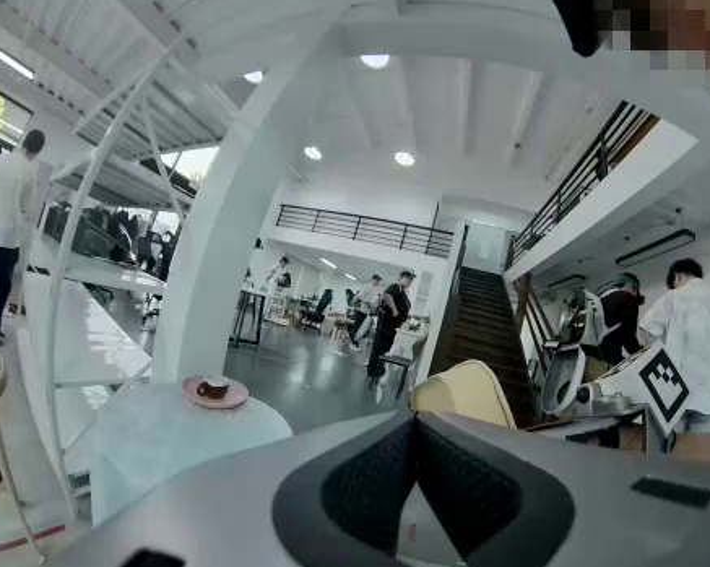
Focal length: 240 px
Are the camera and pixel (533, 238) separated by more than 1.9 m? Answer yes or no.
yes

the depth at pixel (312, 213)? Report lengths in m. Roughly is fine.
~7.6 m

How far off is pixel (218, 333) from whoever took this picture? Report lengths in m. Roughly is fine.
~1.1 m

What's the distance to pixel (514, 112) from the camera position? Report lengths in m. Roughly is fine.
~4.4 m

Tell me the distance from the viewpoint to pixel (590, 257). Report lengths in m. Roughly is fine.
~2.7 m

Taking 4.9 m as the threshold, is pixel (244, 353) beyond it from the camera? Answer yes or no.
no

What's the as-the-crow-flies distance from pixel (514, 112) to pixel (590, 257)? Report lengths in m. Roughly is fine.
~4.1 m

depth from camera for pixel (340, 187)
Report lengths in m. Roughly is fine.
~7.5 m

